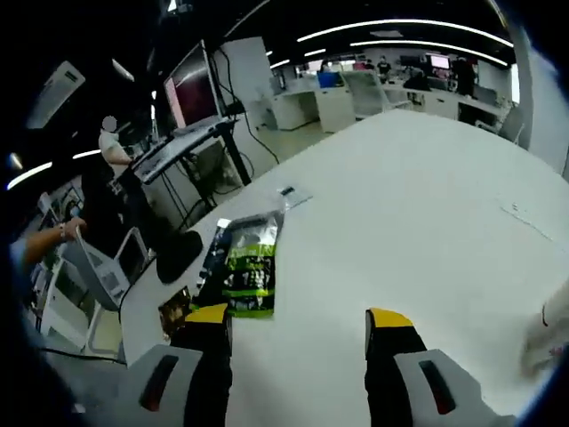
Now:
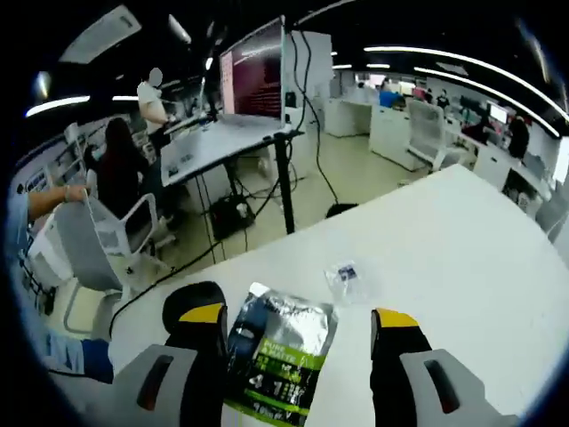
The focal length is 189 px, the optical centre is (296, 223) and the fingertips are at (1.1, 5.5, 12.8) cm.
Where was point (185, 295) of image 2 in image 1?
[172, 246]
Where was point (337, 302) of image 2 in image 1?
[281, 208]
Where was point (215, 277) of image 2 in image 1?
[194, 228]
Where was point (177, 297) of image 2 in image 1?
[167, 251]
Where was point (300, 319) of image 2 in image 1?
[256, 227]
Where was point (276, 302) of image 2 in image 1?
[237, 224]
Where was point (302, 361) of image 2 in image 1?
[261, 251]
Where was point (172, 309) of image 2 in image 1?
[165, 265]
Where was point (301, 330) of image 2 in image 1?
[257, 232]
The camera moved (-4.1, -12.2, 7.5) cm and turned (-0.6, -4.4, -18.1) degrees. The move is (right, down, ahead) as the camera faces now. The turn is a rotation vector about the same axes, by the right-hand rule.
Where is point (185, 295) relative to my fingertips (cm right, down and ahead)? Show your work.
In image 1: (172, 246)
Lens distortion: too large to triangulate
Depth by eye ≈ 19.5 cm
Right of the camera ≈ -14.0 cm
Down from the camera ≈ 9.1 cm
Offset = (right, down, depth) - fingertips = (-14.0, 9.1, 19.5) - (1.1, 5.5, 12.8) = (-15.1, 3.6, 6.7) cm
Between the fingers? no
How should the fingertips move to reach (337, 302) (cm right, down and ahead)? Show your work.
In image 1: (281, 208)
Lens distortion: small
Corrected for the turn = (281, 208) rotated by (0.6, 4.4, 18.1) degrees = (301, 204)
Parallax in y = 204 - 302 = -98 px
Pixels from centre = 204 - 223 = -19 px
Depth = (focal length × move down - pixels from centre × move ahead) / parallax = (189 × (-12.2) - (-19) × 7.5) / (-98) = (-2305.8 - (-142.5)) / (-98) = -2163.3 / (-98) = 22.1 cm
Right of the camera ≈ 5.2 cm
Down from the camera ≈ 10.1 cm
Offset = (right, down, depth) - fingertips = (5.2, 10.1, 22.1) - (1.1, 5.5, 12.8) = (4.1, 4.6, 9.3) cm
Between the fingers? no
